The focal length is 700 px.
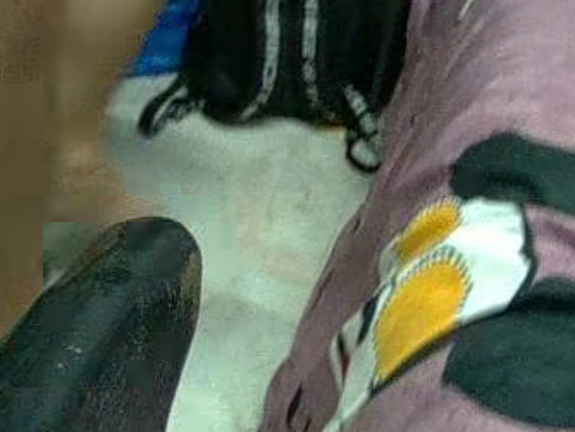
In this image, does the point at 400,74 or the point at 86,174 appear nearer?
the point at 86,174

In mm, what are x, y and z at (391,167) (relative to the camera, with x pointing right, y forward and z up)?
(113, 753, 52)

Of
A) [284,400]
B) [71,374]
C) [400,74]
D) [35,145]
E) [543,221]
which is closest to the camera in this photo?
[71,374]

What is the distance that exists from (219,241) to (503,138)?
0.583 m

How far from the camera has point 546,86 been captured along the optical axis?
51.5 centimetres

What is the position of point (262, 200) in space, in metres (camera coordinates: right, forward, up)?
(-0.035, 1.062, 0.023)

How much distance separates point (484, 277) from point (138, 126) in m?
0.887

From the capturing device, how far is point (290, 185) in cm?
109.6

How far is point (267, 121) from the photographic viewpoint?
4.049 feet

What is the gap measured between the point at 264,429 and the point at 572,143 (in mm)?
399

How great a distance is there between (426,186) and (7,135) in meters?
0.293

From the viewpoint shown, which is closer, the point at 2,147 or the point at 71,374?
the point at 71,374

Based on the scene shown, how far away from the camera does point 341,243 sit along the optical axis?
0.968 meters

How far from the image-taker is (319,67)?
114.1 centimetres

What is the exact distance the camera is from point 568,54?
567mm

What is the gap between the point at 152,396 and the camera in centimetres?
8.6

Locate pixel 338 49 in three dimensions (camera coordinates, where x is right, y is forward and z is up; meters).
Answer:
(0.084, 1.138, 0.271)

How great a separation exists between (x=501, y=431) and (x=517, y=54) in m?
0.387

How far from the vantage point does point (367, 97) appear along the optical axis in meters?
1.187

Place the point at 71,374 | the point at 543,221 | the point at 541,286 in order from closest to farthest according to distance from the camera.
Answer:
the point at 71,374
the point at 541,286
the point at 543,221

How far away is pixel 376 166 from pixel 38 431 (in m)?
1.096

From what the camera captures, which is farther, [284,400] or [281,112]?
[281,112]

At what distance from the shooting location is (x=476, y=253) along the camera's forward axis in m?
0.368
